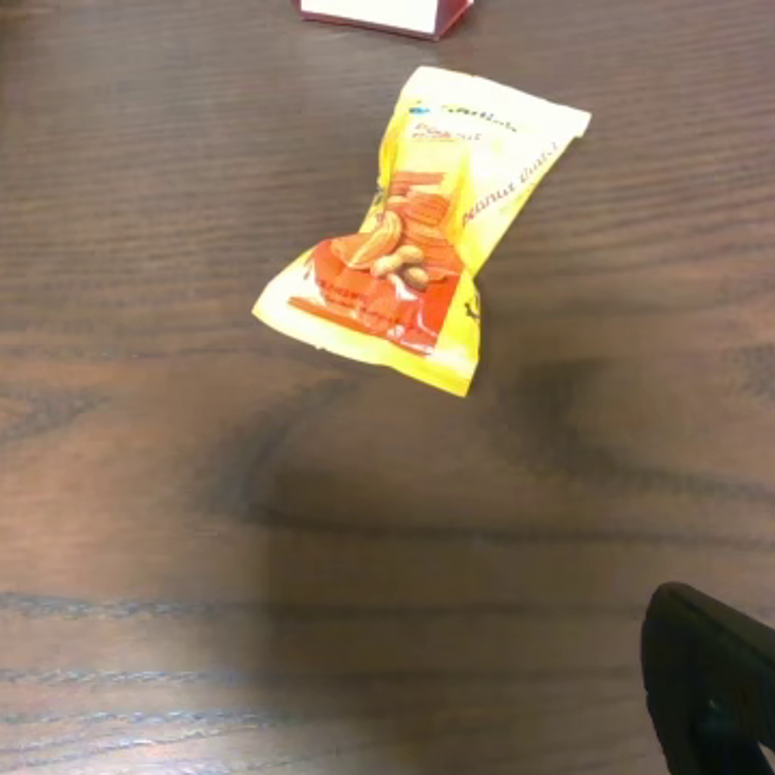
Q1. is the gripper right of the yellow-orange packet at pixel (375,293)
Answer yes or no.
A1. No

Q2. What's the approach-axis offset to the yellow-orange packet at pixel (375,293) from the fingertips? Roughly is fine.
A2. 12 cm

